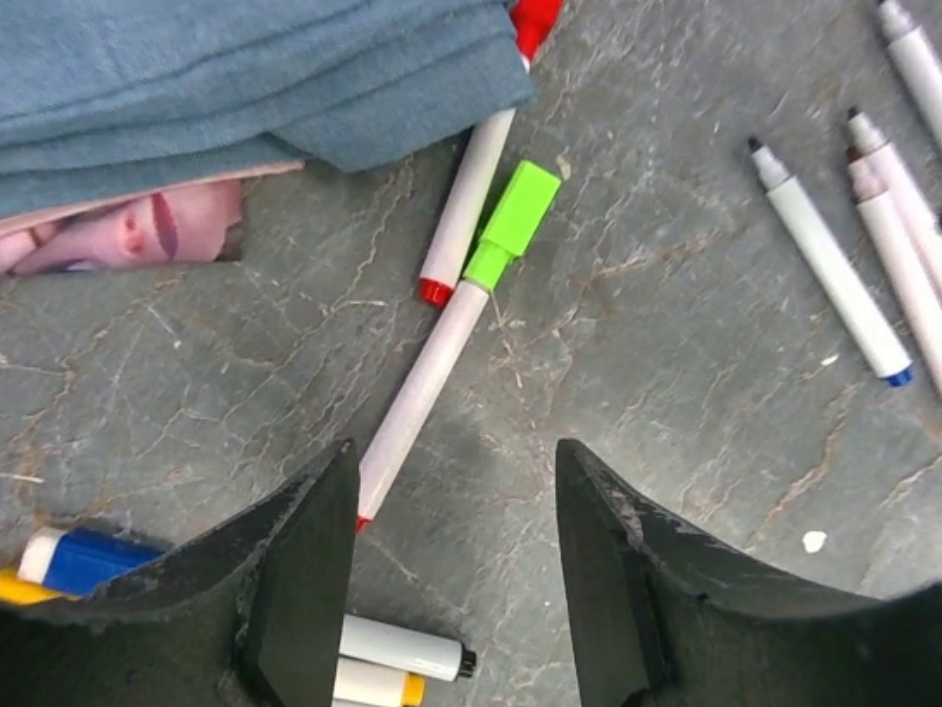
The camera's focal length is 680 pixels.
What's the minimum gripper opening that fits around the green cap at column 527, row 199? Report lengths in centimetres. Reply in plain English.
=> To grasp the green cap at column 527, row 199, the gripper must open about 1.1 cm.
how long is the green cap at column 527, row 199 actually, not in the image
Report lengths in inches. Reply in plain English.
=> Lengthwise, the green cap at column 527, row 199 comes in at around 1.4 in.
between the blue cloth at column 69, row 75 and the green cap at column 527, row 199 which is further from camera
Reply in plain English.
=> Comparing the blue cloth at column 69, row 75 with the green cap at column 527, row 199, the object at greater depth is the green cap.
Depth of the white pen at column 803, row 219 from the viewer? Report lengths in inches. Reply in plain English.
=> The white pen at column 803, row 219 appears at a camera distance of 7.7 in.
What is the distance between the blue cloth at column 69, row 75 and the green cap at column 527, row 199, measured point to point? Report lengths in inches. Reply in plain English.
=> Between the blue cloth at column 69, row 75 and the green cap at column 527, row 199, the distance is 4.2 in.
